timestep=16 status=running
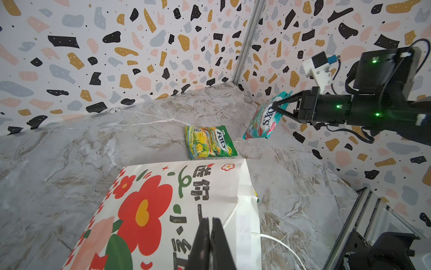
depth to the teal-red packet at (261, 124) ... 42.3 cm.
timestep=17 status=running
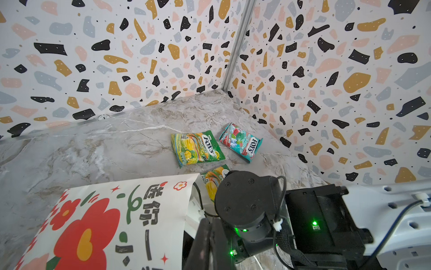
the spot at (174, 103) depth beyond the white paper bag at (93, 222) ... 48.0 cm.
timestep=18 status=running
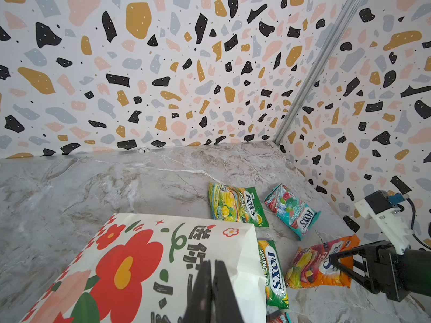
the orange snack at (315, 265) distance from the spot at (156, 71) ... 58.1 cm.
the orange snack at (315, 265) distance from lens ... 37.1 cm.
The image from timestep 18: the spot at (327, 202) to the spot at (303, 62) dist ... 51.2 cm.
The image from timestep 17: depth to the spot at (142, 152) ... 47.9 cm.
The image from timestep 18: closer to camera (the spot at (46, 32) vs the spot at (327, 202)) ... The spot at (46, 32).
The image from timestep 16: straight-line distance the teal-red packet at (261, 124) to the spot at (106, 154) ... 44.5 cm.
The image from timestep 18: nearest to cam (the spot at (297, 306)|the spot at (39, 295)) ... The spot at (39, 295).
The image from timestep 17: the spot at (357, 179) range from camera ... 57.8 cm.
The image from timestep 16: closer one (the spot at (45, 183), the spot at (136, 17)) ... The spot at (45, 183).
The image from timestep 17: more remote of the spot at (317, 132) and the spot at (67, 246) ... The spot at (317, 132).
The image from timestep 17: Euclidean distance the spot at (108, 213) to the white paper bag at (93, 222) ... 1.9 cm.
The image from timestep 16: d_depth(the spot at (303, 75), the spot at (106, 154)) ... 18.3 cm.
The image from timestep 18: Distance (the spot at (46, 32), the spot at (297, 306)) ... 74.1 cm.
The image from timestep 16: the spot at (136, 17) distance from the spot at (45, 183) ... 46.2 cm.
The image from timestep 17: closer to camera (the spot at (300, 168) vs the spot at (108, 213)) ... The spot at (108, 213).
